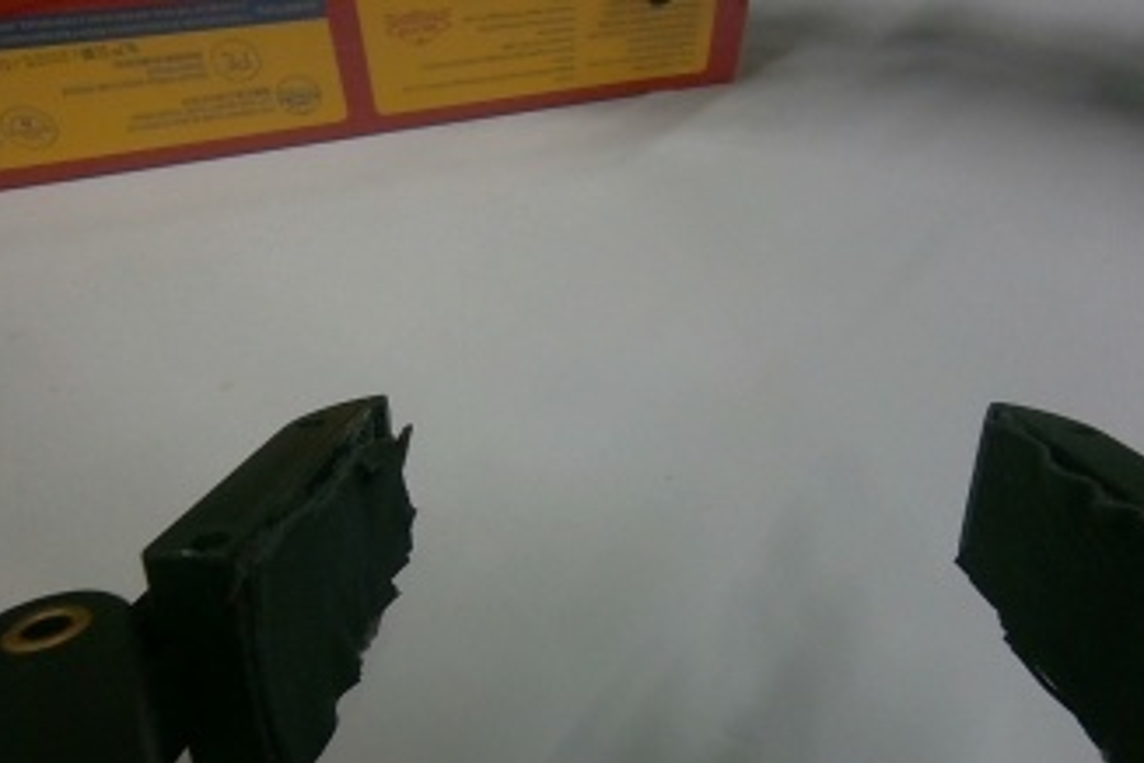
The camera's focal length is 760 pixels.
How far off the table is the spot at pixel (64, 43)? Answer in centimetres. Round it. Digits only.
4

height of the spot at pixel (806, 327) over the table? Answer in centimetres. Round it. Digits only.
0

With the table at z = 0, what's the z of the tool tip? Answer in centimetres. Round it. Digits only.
5

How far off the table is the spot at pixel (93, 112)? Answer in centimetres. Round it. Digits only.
2

